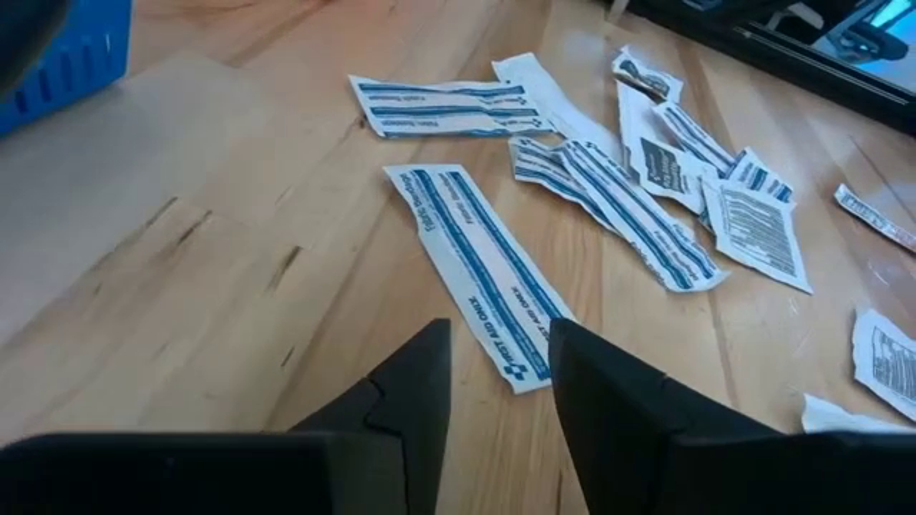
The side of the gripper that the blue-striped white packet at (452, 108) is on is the left.
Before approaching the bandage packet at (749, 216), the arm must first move 0.123 metres to the right and 0.002 metres up.
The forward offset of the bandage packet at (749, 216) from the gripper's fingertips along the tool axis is 0.112 metres.
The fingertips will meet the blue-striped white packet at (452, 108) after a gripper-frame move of 0.014 metres to the left, 0.049 metres up and 0.119 metres forward.
